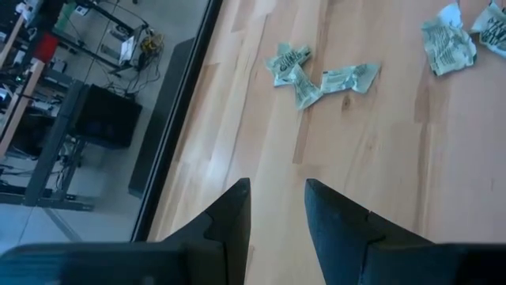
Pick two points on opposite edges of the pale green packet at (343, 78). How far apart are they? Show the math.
Physical span ~ 5.1 cm
Opposite edges: (322, 78), (374, 78)
Span in the image = 374 - 322 = 52 px
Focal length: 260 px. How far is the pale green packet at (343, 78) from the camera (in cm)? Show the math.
Depth = focal length * physical span / span in the image = 260 * 5.1 / 52 = 25.5 cm
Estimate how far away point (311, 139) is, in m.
0.267
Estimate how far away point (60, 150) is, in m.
2.184
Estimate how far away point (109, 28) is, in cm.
320.0
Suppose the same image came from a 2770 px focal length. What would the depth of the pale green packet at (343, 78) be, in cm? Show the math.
Depth = focal length * physical span / span in the image = 2770 * 5.1 / 52 = 271.7 cm
